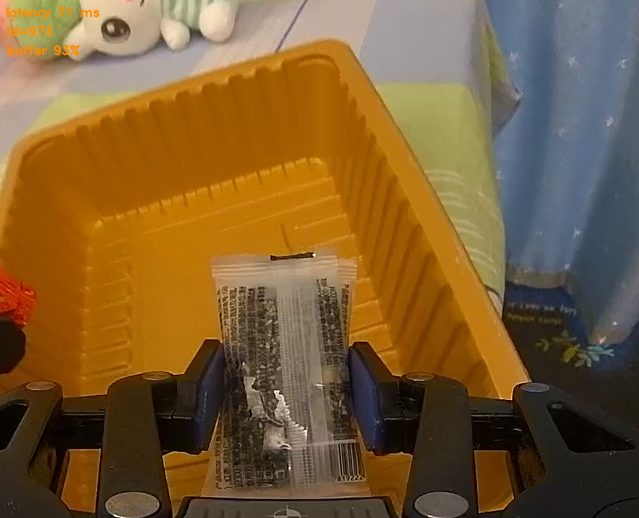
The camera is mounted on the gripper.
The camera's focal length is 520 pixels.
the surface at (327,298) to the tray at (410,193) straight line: 8 centimeters
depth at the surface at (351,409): 13 centimeters
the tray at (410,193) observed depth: 21 centimeters
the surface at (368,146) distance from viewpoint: 24 centimeters
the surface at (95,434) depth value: 8 centimeters
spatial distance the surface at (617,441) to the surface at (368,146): 19 centimeters
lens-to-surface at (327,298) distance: 15 centimeters
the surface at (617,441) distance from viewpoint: 7 centimeters
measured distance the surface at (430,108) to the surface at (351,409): 27 centimeters
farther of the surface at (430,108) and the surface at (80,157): the surface at (430,108)
